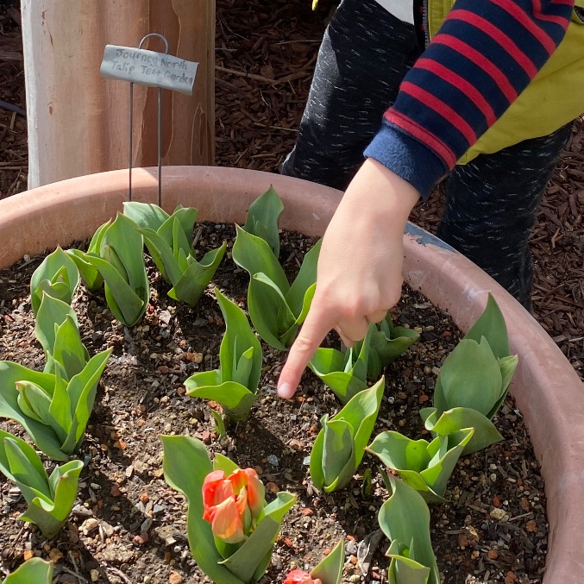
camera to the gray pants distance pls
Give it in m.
1.76 m

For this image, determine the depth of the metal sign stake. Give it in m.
1.39 m

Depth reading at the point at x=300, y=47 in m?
2.56 m

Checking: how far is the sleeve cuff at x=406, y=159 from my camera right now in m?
1.20 m

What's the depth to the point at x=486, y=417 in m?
1.27 m

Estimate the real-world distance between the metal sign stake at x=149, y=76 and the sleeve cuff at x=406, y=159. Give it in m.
0.30 m

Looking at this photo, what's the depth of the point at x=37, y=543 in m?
1.27 m

